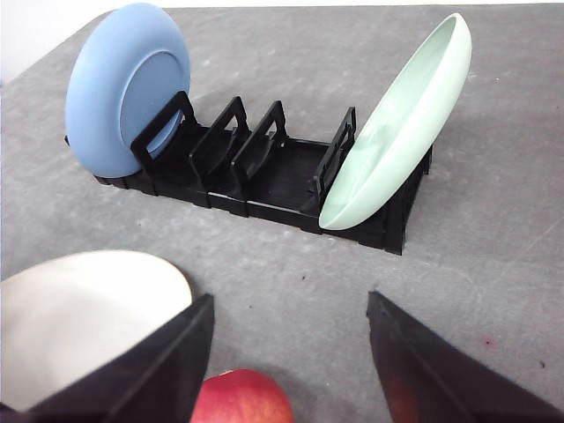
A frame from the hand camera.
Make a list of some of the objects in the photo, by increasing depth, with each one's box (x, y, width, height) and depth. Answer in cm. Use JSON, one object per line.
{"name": "red apple", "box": [190, 369, 103, 54], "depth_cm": 24.5}
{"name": "light green plate", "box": [319, 13, 152, 217], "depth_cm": 24.9}
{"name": "white plate", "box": [0, 250, 191, 161], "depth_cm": 39.5}
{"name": "blue plate", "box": [65, 4, 124, 174], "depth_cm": 39.9}
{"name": "black dish rack", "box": [95, 92, 337, 163], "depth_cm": 45.9}

